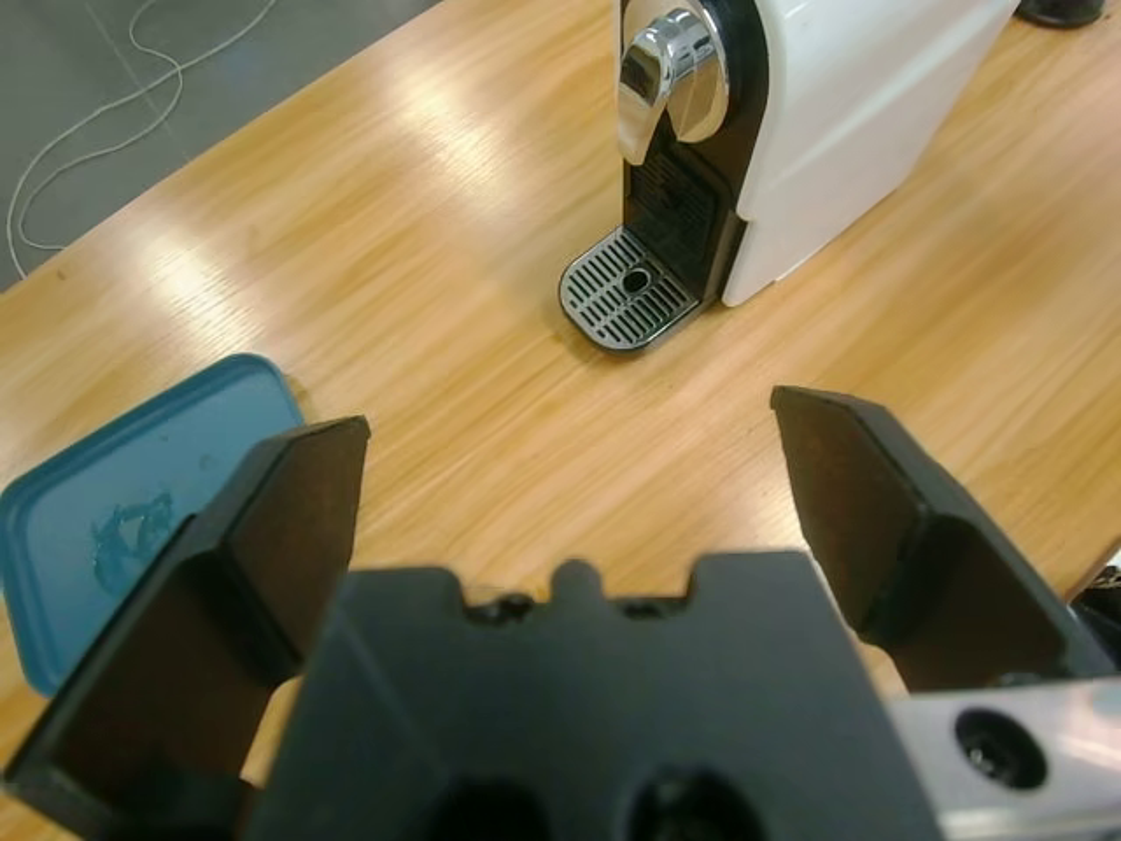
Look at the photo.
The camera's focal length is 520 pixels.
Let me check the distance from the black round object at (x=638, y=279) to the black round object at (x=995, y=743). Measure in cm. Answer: 34.8
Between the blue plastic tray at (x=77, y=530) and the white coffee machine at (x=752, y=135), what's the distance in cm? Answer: 49.8
